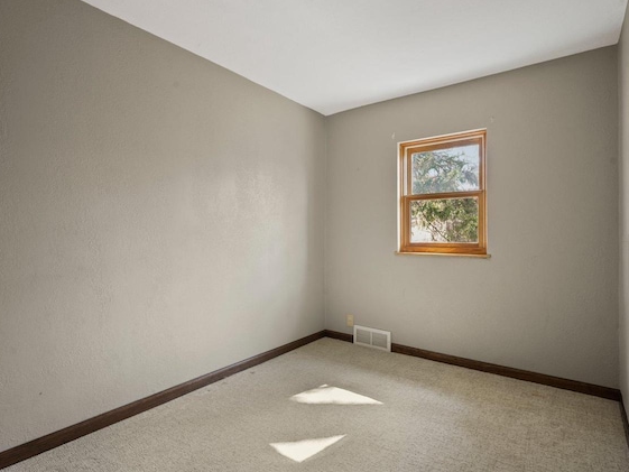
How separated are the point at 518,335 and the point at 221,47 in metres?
3.34

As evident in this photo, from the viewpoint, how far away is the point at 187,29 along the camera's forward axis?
2.47m

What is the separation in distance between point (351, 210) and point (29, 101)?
293 cm

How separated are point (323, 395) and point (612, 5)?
319cm

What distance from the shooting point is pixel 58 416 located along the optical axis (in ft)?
6.75

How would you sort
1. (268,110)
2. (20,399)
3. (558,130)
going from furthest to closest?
(268,110) > (558,130) > (20,399)

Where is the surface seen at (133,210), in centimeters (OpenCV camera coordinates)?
(-124, -18, 244)

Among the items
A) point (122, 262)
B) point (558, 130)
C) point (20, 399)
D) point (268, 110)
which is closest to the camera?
point (20, 399)

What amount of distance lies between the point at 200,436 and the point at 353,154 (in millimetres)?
3060

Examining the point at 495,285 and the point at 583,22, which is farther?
the point at 495,285

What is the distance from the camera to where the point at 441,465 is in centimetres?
191

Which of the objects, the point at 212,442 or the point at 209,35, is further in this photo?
the point at 209,35

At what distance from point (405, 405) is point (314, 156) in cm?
270

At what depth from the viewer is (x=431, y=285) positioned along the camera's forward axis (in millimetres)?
3526

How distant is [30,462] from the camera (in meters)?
1.88

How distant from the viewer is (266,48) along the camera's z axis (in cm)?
274

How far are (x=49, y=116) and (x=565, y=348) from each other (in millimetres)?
3922

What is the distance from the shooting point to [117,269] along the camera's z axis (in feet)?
7.69

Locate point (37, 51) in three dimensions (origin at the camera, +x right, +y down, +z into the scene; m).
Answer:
(-1.55, -1.03, 1.98)

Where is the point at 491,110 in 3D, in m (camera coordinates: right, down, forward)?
(1.56, -1.11, 3.20)

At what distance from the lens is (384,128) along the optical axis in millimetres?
3819

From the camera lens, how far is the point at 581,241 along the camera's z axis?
9.22 feet

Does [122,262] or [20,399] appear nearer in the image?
[20,399]
